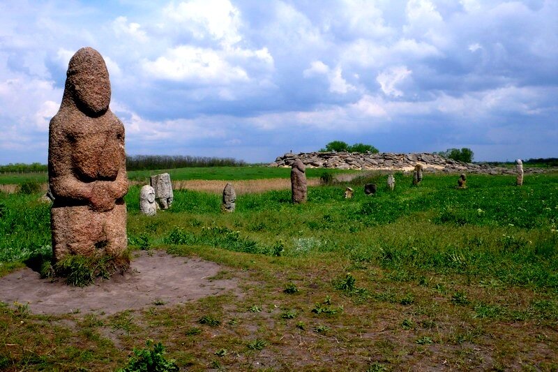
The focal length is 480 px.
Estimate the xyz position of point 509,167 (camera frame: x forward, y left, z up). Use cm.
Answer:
(5756, -2785, 219)

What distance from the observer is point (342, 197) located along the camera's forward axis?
2727 centimetres

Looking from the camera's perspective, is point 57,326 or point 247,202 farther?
point 247,202

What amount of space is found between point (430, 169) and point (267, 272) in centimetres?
4651

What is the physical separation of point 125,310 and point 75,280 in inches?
69.4

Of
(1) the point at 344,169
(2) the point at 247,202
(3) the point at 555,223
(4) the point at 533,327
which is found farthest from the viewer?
(1) the point at 344,169

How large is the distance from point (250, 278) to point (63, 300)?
3468mm

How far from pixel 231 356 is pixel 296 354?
2.72ft

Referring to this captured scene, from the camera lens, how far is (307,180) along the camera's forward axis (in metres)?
40.7

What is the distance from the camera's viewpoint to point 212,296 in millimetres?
8406

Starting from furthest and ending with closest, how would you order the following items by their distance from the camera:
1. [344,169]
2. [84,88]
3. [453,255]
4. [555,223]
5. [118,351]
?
[344,169] → [555,223] → [453,255] → [84,88] → [118,351]

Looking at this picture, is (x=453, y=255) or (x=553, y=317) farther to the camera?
(x=453, y=255)

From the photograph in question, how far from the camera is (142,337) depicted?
21.8 feet

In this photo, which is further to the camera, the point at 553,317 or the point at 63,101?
the point at 63,101

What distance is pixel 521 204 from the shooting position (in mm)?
20016

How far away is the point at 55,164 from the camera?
347 inches

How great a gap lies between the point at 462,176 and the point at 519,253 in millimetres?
19531

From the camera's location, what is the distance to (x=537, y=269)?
10344mm

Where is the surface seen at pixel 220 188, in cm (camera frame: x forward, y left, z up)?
(3177, 388, -19)

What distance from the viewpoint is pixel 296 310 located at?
25.5ft

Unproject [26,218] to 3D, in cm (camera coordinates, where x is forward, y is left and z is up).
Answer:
(1647, 874, -111)

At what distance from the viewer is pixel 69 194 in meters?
8.86

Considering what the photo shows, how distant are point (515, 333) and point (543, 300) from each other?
191 centimetres
